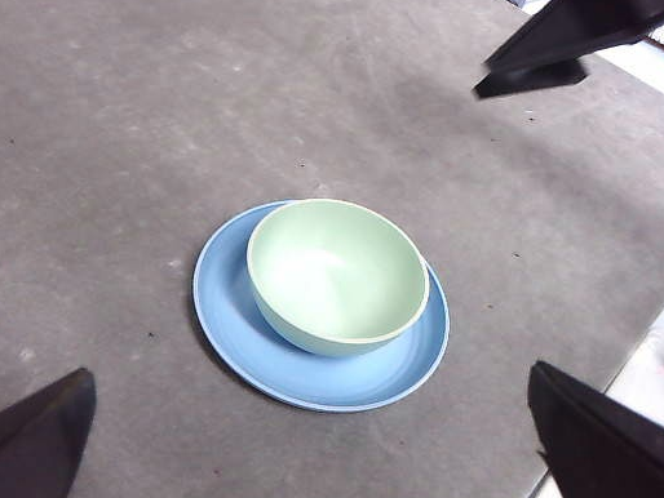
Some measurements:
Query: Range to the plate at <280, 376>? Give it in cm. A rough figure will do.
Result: 41 centimeters
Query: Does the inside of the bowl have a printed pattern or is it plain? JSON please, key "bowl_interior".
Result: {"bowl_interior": "plain"}
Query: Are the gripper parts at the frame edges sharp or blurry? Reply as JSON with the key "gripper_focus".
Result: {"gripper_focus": "blurry"}
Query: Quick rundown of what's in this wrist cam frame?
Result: An empty pale green bowl is sitting on a blue plate, on a grey surface. Dark, blurry gripper parts show at the edges of the frame, and nothing is being held.
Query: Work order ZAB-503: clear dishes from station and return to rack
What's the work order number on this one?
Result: The work order number is ZAB-503.
